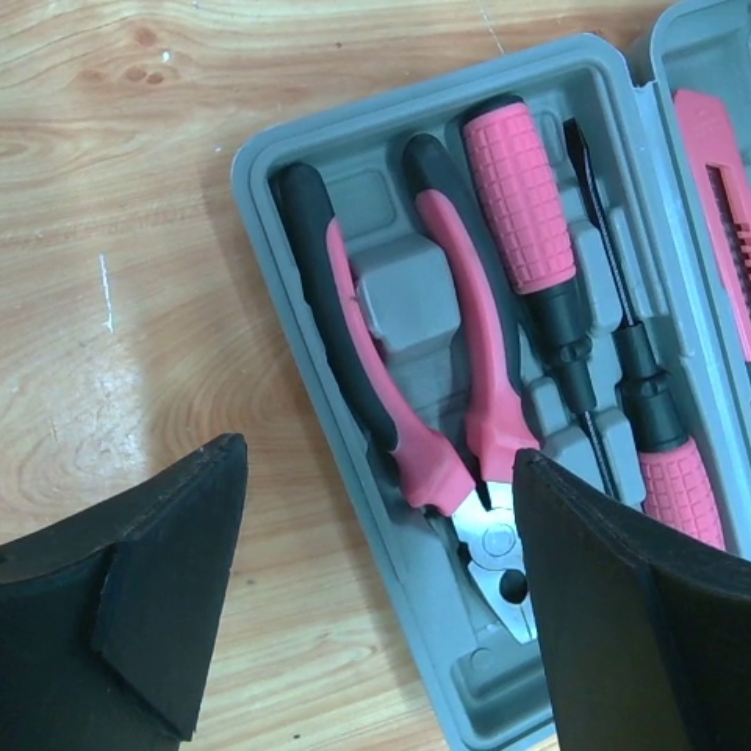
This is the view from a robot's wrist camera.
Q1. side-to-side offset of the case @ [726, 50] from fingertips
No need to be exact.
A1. 11 cm to the right.

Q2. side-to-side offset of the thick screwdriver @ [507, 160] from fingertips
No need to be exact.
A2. 4 cm to the right.

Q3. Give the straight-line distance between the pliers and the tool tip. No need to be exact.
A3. 4 cm.

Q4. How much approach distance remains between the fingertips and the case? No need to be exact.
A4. 13 cm.

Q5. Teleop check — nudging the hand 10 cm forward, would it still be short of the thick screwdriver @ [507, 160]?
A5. No.

